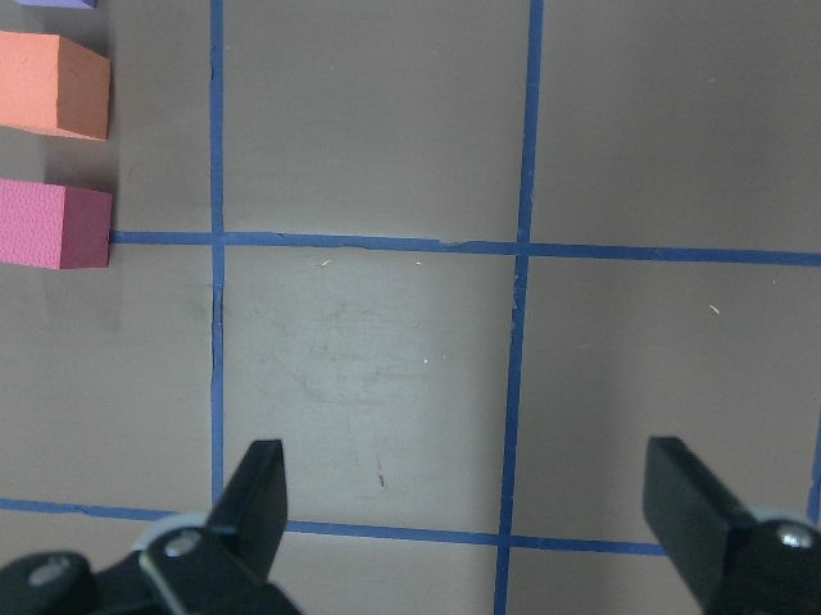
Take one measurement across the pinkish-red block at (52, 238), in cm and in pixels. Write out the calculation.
Actual span ≈ 5.9 cm
Edges: (50, 268), (57, 185)
Span in the image = √((57 − 50)² + (268 − 185)²) = 83 px
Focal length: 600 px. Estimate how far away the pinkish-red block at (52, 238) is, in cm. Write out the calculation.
Distance from the camera = focal length × actual span / span in the image = 600 × 5.9 / 83 = 42.7 cm
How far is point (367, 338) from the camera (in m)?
0.48
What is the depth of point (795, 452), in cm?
46.5
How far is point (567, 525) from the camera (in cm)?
48.4
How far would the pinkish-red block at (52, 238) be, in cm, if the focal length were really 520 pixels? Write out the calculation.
Distance from the camera = focal length × actual span / span in the image = 520 × 5.9 / 83 = 37.0 cm
